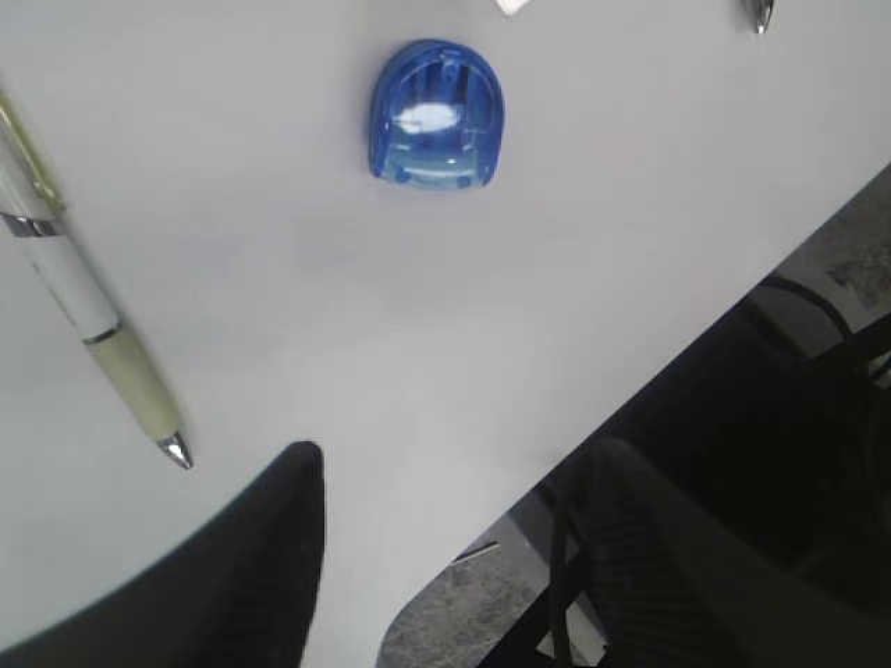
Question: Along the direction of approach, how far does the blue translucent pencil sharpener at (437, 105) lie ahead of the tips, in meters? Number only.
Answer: 0.091

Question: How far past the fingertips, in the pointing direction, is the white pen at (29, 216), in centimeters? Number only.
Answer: 7.6

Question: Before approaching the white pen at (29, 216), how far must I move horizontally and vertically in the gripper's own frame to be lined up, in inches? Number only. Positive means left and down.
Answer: 4.4, -1.2

